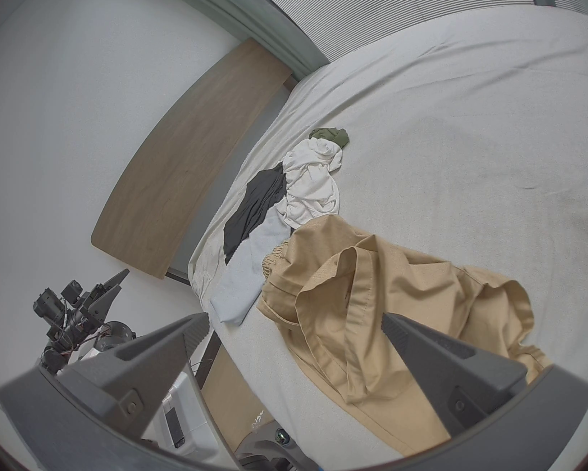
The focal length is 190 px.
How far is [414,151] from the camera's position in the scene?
0.278 meters

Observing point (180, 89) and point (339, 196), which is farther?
point (180, 89)

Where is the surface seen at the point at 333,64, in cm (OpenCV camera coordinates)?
(22.8, -95.3, 79.0)

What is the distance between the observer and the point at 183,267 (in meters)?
0.870

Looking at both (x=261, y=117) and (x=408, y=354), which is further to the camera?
(x=261, y=117)

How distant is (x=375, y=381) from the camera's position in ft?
0.506

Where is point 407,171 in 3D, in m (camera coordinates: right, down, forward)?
(0.194, -0.106, 0.276)

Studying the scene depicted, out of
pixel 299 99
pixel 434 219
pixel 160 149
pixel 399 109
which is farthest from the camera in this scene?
pixel 299 99

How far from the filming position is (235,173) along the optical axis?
0.957 m

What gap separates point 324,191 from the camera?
380 mm

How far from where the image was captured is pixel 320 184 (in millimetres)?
386

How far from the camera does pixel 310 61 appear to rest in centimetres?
89.3

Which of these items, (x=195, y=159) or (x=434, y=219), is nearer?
(x=434, y=219)

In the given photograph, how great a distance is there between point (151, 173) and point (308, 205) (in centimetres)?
77.4

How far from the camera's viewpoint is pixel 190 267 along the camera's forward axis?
31.09 inches

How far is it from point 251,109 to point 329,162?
0.812m

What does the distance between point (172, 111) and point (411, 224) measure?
1.061 metres

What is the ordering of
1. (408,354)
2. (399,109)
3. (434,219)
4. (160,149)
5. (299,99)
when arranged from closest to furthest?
(408,354) → (434,219) → (399,109) → (160,149) → (299,99)

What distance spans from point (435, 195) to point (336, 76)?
80.8 cm

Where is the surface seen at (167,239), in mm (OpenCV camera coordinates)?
(-592, 27, 770)

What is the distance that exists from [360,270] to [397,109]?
1.312ft

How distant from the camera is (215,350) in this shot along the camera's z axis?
110.9cm

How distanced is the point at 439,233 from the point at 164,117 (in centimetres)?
109.4
